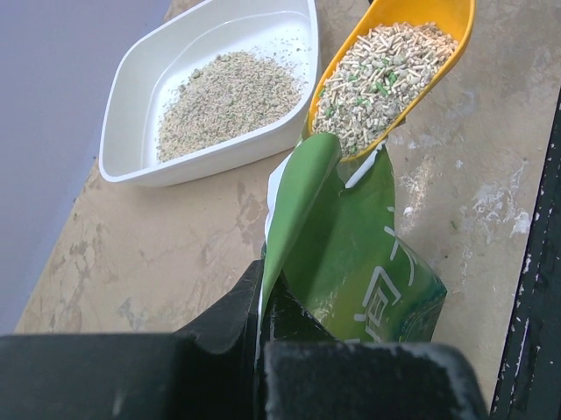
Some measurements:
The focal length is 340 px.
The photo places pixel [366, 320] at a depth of 0.161 m.
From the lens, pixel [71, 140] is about 0.647 m away.
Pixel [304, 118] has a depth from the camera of 0.385 m.
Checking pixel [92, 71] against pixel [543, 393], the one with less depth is pixel [543, 393].
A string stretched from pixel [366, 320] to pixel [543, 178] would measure 0.262 m.
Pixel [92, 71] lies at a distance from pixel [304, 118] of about 0.507 m.
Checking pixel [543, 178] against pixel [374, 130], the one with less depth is pixel [374, 130].
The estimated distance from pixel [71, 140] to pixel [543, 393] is 0.774 m.
